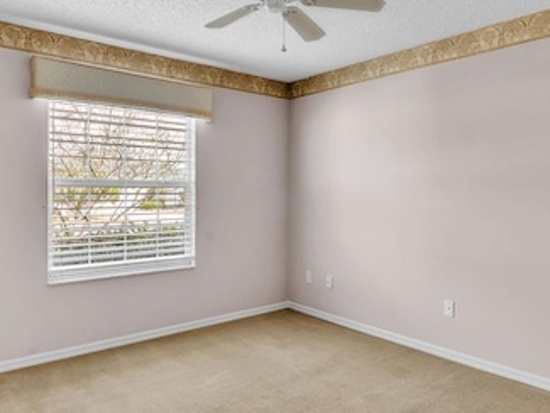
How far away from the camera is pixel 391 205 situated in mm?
4022

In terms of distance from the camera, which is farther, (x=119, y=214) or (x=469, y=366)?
(x=119, y=214)

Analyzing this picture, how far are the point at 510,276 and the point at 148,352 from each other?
2.77m

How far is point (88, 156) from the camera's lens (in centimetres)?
391

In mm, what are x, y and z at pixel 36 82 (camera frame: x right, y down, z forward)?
(-1682, -894, 3546)

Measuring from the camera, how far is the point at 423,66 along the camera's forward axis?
368 cm

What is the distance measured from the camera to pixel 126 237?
4.14m

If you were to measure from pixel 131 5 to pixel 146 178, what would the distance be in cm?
156

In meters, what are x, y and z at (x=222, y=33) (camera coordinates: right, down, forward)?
(-0.37, -1.28, 3.51)

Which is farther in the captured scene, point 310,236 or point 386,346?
point 310,236

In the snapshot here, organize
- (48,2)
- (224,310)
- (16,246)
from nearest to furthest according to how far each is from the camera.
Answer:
(48,2) < (16,246) < (224,310)

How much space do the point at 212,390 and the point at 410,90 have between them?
2696mm

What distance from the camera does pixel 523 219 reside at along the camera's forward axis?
3.08 m

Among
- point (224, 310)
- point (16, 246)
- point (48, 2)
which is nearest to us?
point (48, 2)

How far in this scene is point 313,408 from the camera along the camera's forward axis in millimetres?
2856

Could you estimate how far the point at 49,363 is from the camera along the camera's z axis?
12.2 ft

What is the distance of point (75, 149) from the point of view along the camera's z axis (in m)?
3.85

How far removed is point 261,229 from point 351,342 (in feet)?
5.03

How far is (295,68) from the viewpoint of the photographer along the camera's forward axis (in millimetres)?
4452

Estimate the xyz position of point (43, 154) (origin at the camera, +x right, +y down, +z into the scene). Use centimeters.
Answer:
(-169, -39, 368)

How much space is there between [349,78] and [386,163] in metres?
0.91

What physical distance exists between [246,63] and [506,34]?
87.5 inches
